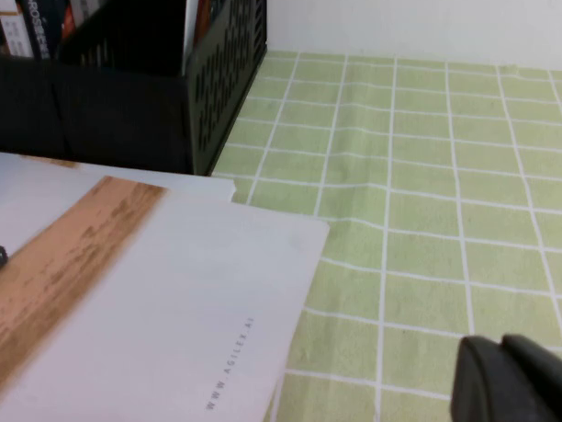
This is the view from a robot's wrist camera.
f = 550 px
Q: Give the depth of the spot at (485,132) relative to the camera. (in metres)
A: 0.456
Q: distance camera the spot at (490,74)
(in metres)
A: 0.534
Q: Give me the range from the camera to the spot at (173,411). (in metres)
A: 0.229
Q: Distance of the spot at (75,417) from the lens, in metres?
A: 0.225
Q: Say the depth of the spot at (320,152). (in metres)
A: 0.433
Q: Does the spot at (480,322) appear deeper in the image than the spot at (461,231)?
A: no
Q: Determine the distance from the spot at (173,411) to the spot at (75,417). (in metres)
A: 0.039
